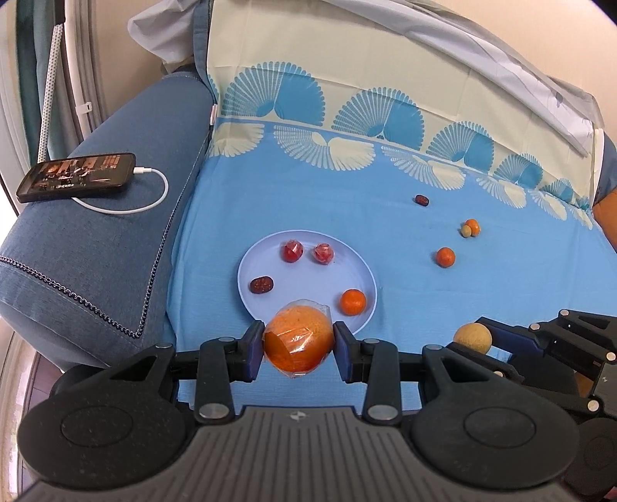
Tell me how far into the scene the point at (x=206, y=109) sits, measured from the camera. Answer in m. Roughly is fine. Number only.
0.58
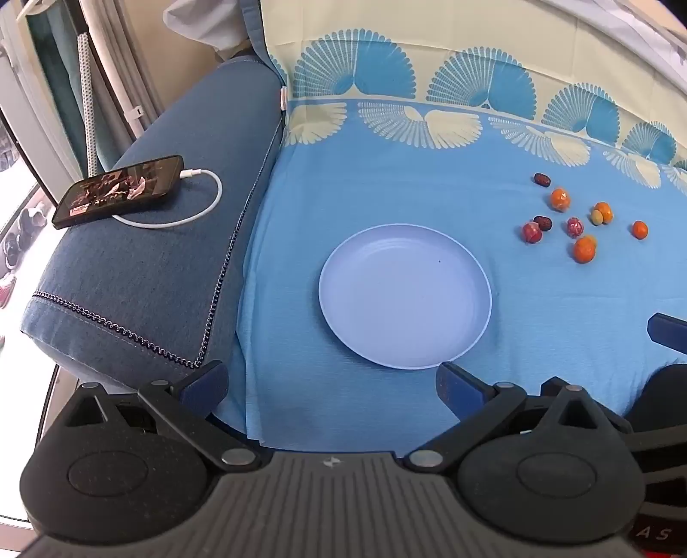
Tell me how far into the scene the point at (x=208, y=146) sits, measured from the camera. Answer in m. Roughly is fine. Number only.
0.37
